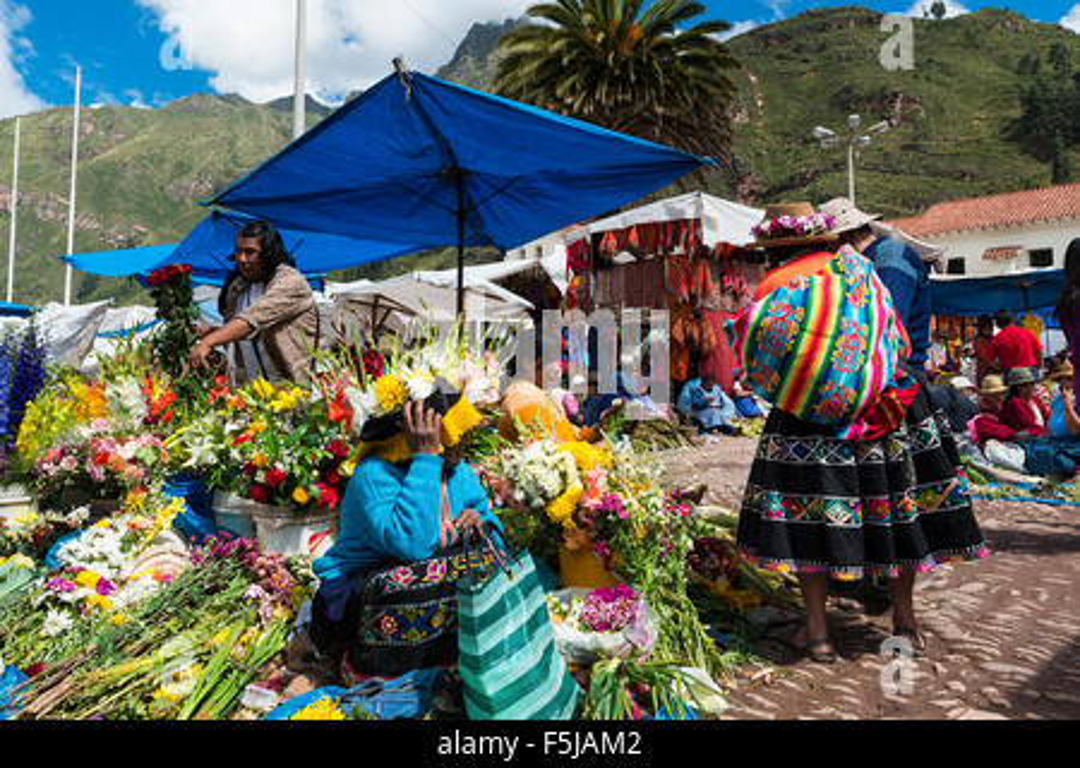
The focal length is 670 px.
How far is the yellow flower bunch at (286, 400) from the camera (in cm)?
323.2
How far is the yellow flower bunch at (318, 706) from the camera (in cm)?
194.1
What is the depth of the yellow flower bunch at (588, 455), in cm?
277.1
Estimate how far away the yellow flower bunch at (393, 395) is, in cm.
235.9
